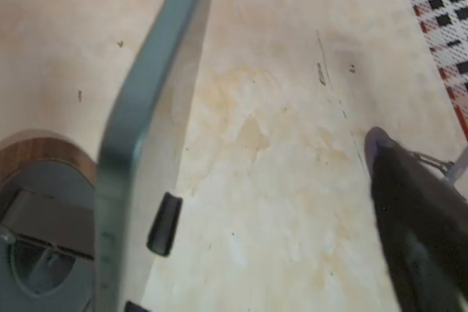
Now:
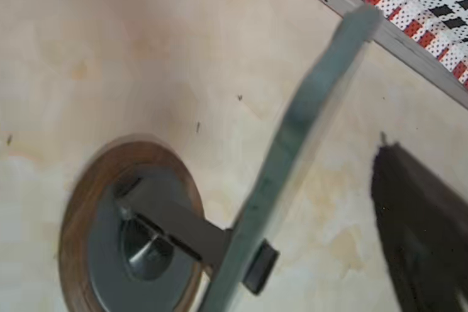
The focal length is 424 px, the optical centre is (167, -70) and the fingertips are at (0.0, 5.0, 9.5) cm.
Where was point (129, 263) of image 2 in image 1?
[25, 282]
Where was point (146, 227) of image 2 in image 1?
[33, 244]
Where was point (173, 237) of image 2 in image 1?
[62, 247]
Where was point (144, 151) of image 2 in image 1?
[18, 155]
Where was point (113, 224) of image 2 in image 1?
out of view
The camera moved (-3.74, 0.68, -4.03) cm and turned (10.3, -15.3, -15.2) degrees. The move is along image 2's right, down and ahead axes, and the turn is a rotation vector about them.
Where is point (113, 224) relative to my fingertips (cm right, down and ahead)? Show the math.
Match in image 1: out of view, so can't triangulate
Estimated depth ≈ 23.0 cm
Right of the camera ≈ -3.0 cm
Down from the camera ≈ 15.0 cm
Offset = (right, down, depth) - fingertips = (-3.0, 15.0, 23.0) - (0.0, 5.0, 9.5) = (-3.0, 10.0, 13.5) cm
Would closing now pinch that exact spot? no
